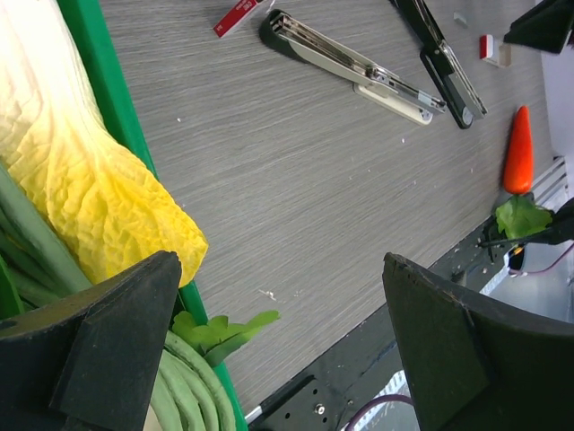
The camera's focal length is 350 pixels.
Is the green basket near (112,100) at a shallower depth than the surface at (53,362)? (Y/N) N
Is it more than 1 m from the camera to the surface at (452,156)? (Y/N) N
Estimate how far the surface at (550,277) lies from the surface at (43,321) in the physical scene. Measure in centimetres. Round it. around 98 cm
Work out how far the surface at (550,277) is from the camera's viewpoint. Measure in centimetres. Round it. around 80 cm
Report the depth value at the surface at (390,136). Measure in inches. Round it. around 18 in
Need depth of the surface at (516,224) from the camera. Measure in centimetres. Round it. around 62 cm
